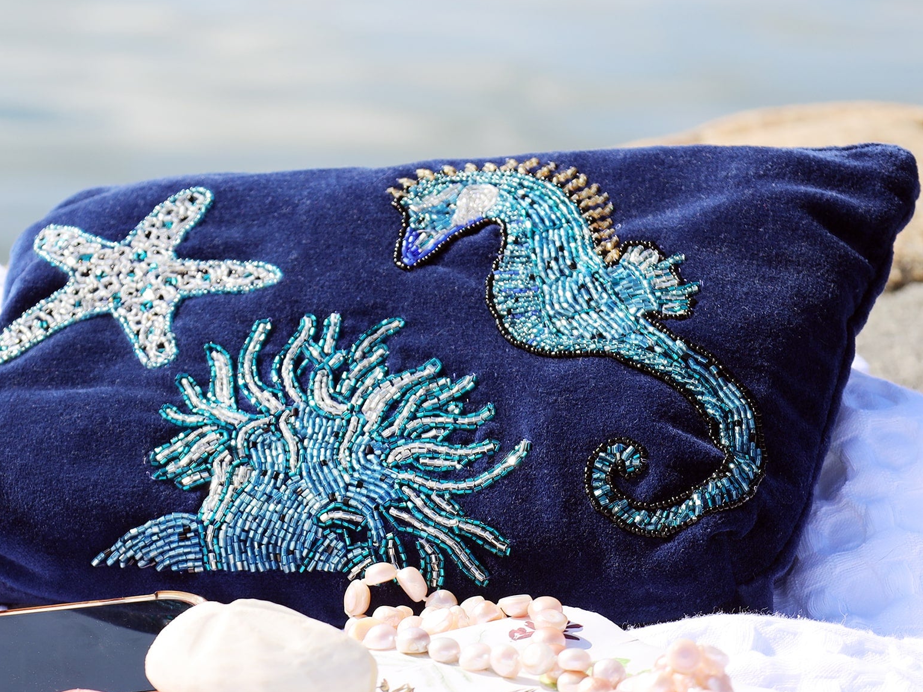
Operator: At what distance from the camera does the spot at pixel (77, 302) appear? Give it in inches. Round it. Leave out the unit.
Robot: 28
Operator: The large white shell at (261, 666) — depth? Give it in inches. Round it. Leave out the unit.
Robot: 18
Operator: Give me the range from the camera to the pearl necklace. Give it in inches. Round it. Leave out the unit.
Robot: 20
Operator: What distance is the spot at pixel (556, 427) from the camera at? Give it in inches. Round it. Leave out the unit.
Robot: 24
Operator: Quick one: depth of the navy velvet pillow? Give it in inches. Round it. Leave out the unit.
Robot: 25
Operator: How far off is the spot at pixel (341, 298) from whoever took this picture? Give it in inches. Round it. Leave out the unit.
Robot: 26
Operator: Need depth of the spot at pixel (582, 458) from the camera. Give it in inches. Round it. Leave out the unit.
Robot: 24
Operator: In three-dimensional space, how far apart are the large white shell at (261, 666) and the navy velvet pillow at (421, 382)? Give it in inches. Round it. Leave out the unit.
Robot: 8
